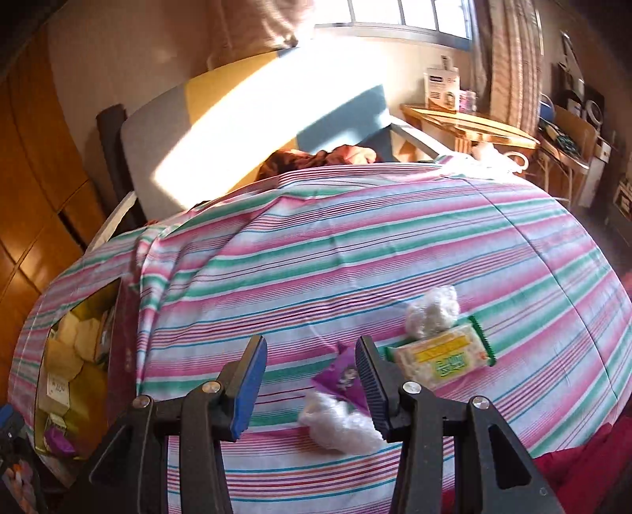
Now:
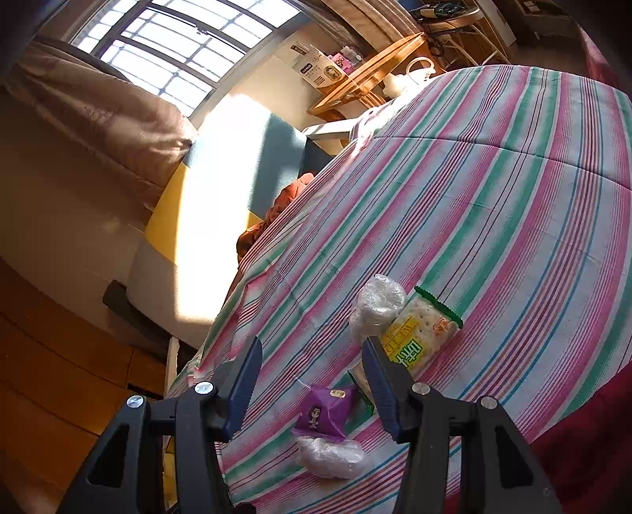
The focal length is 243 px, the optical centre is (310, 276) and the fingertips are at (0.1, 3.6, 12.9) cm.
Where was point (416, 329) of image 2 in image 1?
[465, 347]
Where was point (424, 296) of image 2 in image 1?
[474, 327]
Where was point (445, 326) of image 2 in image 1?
[485, 356]
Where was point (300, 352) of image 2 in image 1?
[323, 299]
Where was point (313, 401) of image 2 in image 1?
[348, 361]
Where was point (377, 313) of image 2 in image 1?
[442, 316]
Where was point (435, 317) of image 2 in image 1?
[480, 346]
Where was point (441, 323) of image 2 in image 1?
[483, 352]
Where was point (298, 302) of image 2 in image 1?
[337, 250]
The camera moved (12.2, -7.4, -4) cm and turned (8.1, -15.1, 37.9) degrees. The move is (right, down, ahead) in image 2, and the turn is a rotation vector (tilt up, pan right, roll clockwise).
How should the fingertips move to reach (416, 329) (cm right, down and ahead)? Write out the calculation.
Same point in image 1: (465, 347)
Lens distortion: too large to triangulate
Depth ~ 18.0 cm
Right of the camera ~ 8.5 cm
Down from the camera ~ 4.3 cm
From the fingertips = (right, down, depth) - fingertips = (8.5, 4.3, 18.0) - (0.1, 3.6, 12.9) = (8.4, 0.7, 5.1) cm
If I closed now, would that point be between the fingertips? no
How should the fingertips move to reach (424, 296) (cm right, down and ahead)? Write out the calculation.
Same point in image 1: (474, 327)
Lens distortion: too large to triangulate
Depth ~ 19.2 cm
Right of the camera ~ 9.8 cm
Down from the camera ~ 1.7 cm
From the fingertips = (right, down, depth) - fingertips = (9.8, 1.7, 19.2) - (0.1, 3.6, 12.9) = (9.7, -1.9, 6.3) cm
If I closed now, would that point be between the fingertips? no
